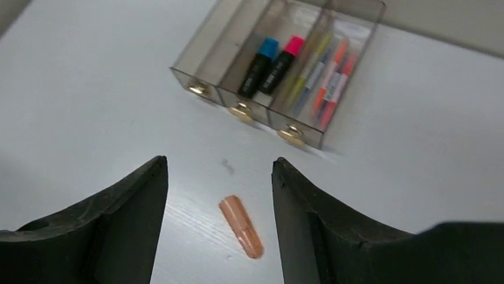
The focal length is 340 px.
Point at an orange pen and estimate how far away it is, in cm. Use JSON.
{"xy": [241, 225], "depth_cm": 44.8}
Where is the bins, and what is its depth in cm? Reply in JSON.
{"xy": [286, 52], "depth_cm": 53.1}
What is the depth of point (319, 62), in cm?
53.1
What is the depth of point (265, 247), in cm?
44.3
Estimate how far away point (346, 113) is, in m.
0.497
